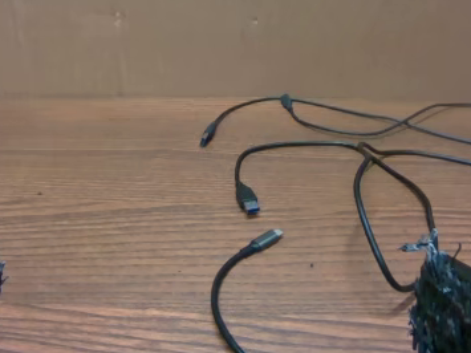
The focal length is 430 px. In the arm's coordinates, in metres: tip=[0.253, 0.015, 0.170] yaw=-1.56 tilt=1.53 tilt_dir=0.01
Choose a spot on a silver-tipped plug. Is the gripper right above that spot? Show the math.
Silver-tipped plug: pixel (264, 236)
Where the gripper would land: below the image
Error right in the image ≈ 0.040 m
Error up in the image ≈ 0.208 m
Image right, in the arm's axes = (cos(yaw), sin(yaw)) = (cos(-1.56), sin(-1.56)) = (0.011, -1.000)
Image up, in the arm's axes = (-sin(yaw), cos(yaw)) = (1.000, 0.011)
Move = error right * image right + error up * image up = 0.040 * (0.011, -1.000) + 0.208 * (1.000, 0.011) = (0.208, -0.038) m
Goal = tip + move = (0.253, 0.015) + (0.208, -0.038) = (0.461, -0.023) m
Distance to move = sqrt(0.208^2 + (-0.038)^2) = 0.211 m
Lined up (within 0.02 m)? 0.211 >= 0.02, so no
